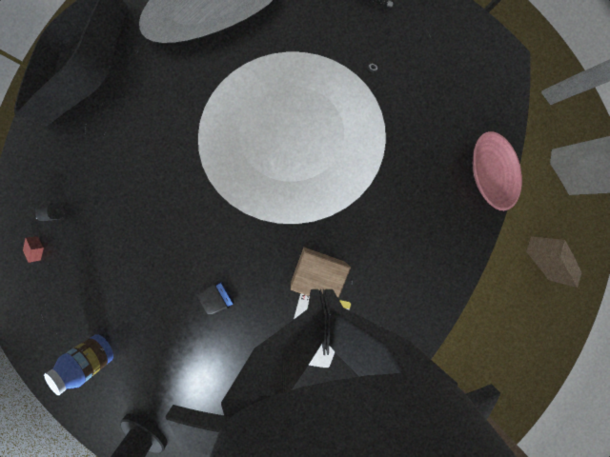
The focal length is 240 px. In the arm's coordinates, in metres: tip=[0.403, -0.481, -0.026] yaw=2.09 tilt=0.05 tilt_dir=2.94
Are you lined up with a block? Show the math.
Block: at (318, 272)
Spot straight below the gripper: (313, 277)
Gap right in the picture ≈ 0.005 m
Gap up in the picture ≈ 0.004 m
Picture right, in the arm's axes = (cos(yaw), sin(yaw)) = (cos(2.09), sin(2.09)) = (-0.496, 0.868)
Picture up, in the arm's axes = (-sin(yaw), cos(yaw)) = (-0.868, -0.496)
Move = gap right * picture right + gap up * picture up = 0.005 * (-0.496, 0.868) + 0.004 * (-0.868, -0.496) = (-0.006, 0.002) m
Goal = tip + move = (0.403, -0.481) + (-0.006, 0.002) = (0.397, -0.479) m
Distance to move = sqrt((-0.006)^2 + 0.002^2) = 0.006 m
Lined up (within 0.02 m)? 0.006 < 0.02, so yes
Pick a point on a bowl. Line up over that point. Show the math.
Bowl: at (497, 170)
Spot straight below the gripper: (313, 277)
Gap right in the picture ≈ 0.247 m
Gap up in the picture ≈ 0.116 m
Picture right, in the arm's axes = (cos(yaw), sin(yaw)) = (cos(2.09), sin(2.09)) = (-0.496, 0.868)
Picture up, in the arm's axes = (-sin(yaw), cos(yaw)) = (-0.868, -0.496)
Move = gap right * picture right + gap up * picture up = 0.247 * (-0.496, 0.868) + 0.116 * (-0.868, -0.496) = (-0.223, 0.157) m
Goal = tip + move = (0.403, -0.481) + (-0.223, 0.157) = (0.180, -0.324) m
Distance to move = sqrt((-0.223)^2 + 0.157^2) = 0.273 m
Lined up already (within 0.02 m)? 0.273 >= 0.02, so no
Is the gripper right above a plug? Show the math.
Plug: at (214, 298)
Spot straight below the gripper: (313, 277)
Gap right in the picture ≈ -0.098 m
Gap up in the picture ≈ -0.028 m
Picture right, in the arm's axes = (cos(yaw), sin(yaw)) = (cos(2.09), sin(2.09)) = (-0.496, 0.868)
Picture up, in the arm's axes = (-sin(yaw), cos(yaw)) = (-0.868, -0.496)
Move = gap right * picture right + gap up * picture up = -0.098 * (-0.496, 0.868) + (-0.028) * (-0.868, -0.496) = (0.073, -0.071) m
Goal = tip + move = (0.403, -0.481) + (0.073, -0.071) = (0.476, -0.552) m
Distance to move = sqrt(0.073^2 + (-0.071)^2) = 0.102 m
Lined up (within 0.02 m)? 0.102 >= 0.02, so no
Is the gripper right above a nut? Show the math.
Nut: at (373, 66)
Spot straight below the gripper: (313, 277)
Gap right in the picture ≈ 0.074 m
Gap up in the picture ≈ 0.231 m
Picture right, in the arm's axes = (cos(yaw), sin(yaw)) = (cos(2.09), sin(2.09)) = (-0.496, 0.868)
Picture up, in the arm's axes = (-sin(yaw), cos(yaw)) = (-0.868, -0.496)
Move = gap right * picture right + gap up * picture up = 0.074 * (-0.496, 0.868) + 0.231 * (-0.868, -0.496) = (-0.237, -0.050) m
Goal = tip + move = (0.403, -0.481) + (-0.237, -0.050) = (0.166, -0.531) m
Distance to move = sqrt((-0.237)^2 + (-0.050)^2) = 0.242 m
Lined up (within 0.02 m)? 0.242 >= 0.02, so no
